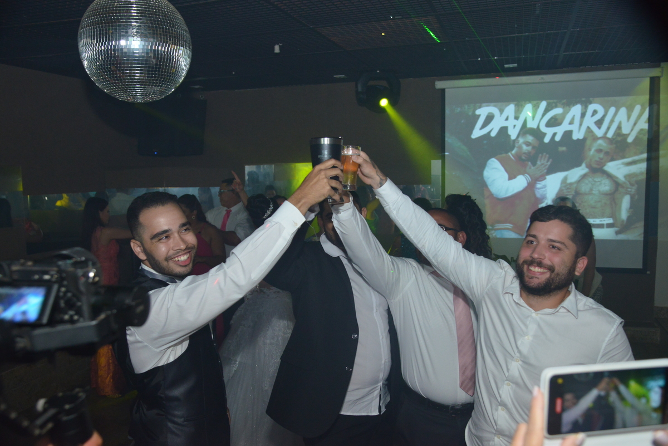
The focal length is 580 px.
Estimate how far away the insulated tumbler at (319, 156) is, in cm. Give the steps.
Endpoints: (330, 137), (330, 204)
True size ~ 17.8 cm
Size in pixels = 204 - 137 = 67 px
Distance = focal length * true size / size in pixels = 580 * 17.8 / 67 = 154.1 cm
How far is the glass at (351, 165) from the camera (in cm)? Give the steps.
Endpoints: (351, 145), (347, 190)
True size ~ 12.3 cm
Size in pixels = sqrt((351 - 347)**2 + (190 - 145)**2) = 45 px
Distance = focal length * true size / size in pixels = 580 * 12.3 / 45 = 158.5 cm
